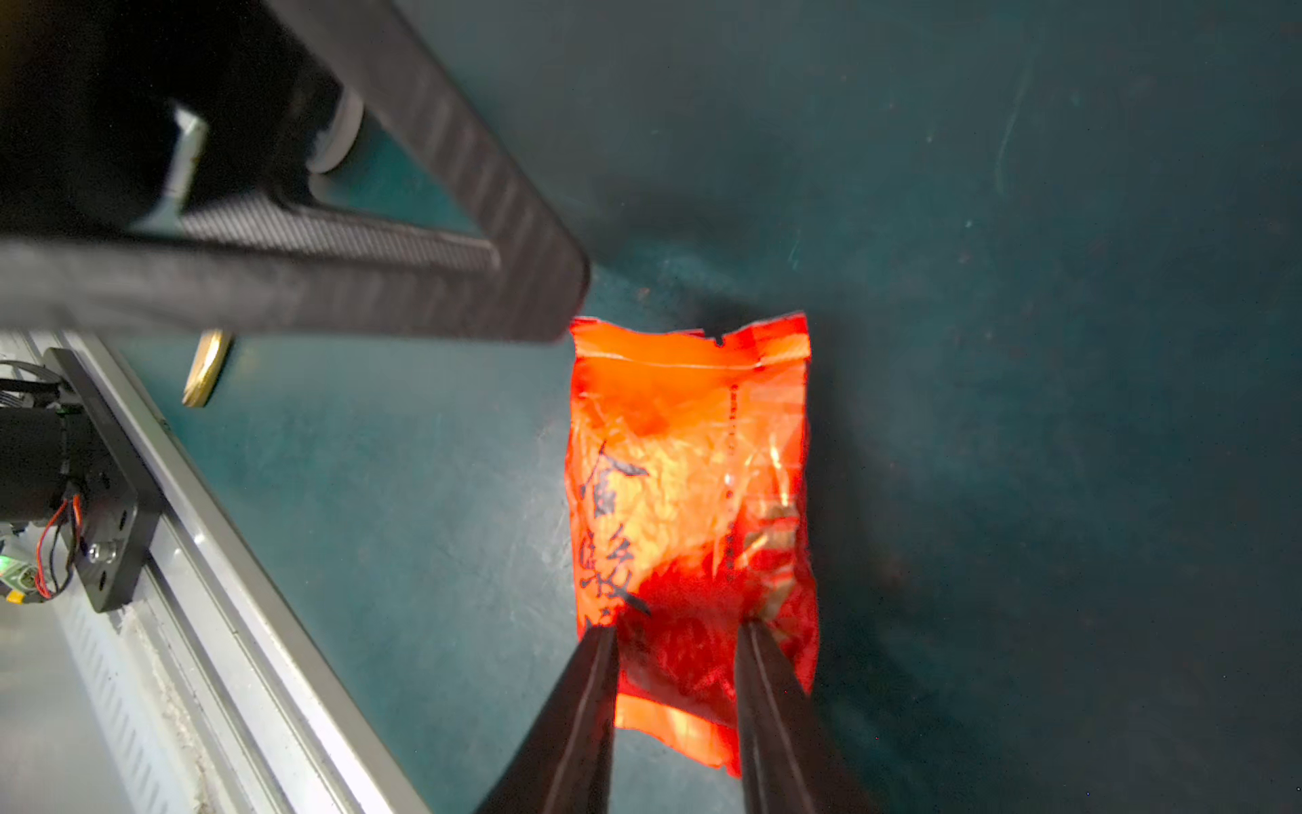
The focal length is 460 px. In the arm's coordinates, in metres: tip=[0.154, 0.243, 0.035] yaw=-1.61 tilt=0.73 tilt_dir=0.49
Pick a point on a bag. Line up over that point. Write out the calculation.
Bag: pixel (684, 462)
Where the gripper would land: (662, 659)
Gap right in the picture: about 0.009 m
Gap up in the picture: about 0.038 m
Picture right, in the arm's axes = (cos(yaw), sin(yaw)) = (cos(-1.61), sin(-1.61)) = (-0.039, -0.999)
Picture up, in the arm's axes = (-sin(yaw), cos(yaw)) = (0.999, -0.039)
Move = gap right * picture right + gap up * picture up = 0.009 * (-0.039, -0.999) + 0.038 * (0.999, -0.039) = (0.038, -0.010) m
Goal = tip + move = (0.154, 0.243) + (0.038, -0.010) = (0.192, 0.233) m
Distance to move = sqrt(0.038^2 + (-0.010)^2) = 0.039 m
Lined up before the move (within 0.02 m)? 0.039 >= 0.02, so no
